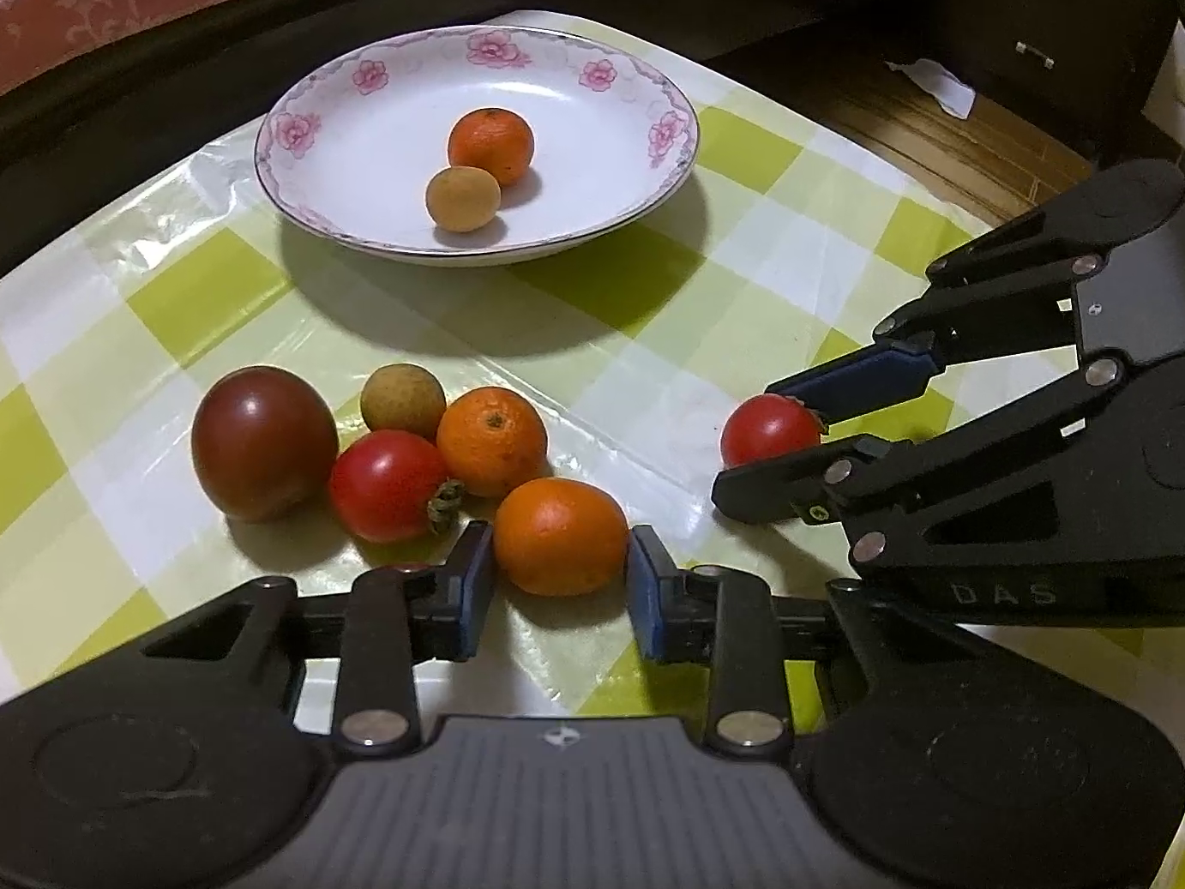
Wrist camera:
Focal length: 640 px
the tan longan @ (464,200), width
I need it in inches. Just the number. 1.1
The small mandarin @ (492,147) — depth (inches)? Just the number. 9.2
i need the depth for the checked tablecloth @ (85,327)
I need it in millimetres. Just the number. 203
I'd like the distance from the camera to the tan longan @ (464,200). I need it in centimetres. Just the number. 22.0
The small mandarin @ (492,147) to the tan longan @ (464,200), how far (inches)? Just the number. 1.2
